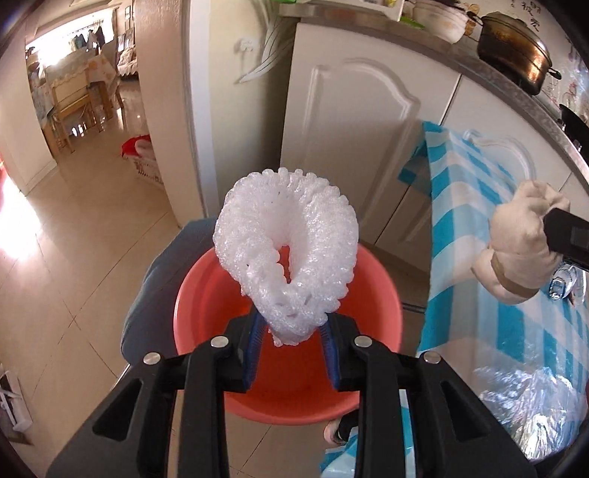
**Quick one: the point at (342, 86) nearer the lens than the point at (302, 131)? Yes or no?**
Yes.

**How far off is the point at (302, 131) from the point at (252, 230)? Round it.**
59 centimeters.

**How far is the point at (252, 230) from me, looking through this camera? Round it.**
10 centimeters.

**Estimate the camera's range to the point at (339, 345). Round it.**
8 centimeters.

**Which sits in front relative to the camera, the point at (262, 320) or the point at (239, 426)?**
The point at (262, 320).

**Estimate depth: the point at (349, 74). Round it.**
43 centimeters.

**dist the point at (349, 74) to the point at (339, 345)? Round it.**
57 centimeters.

